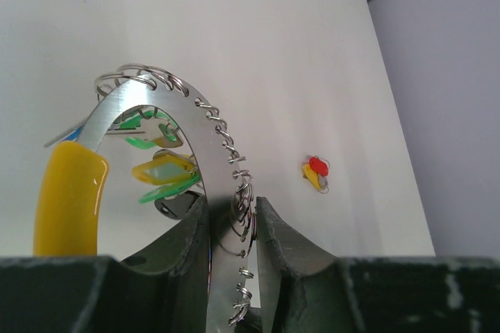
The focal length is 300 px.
[INFO] TCP lateral offset to the red tag: 5.0 inches right
[INFO] gripper approach offset of the red tag: 8.4 inches
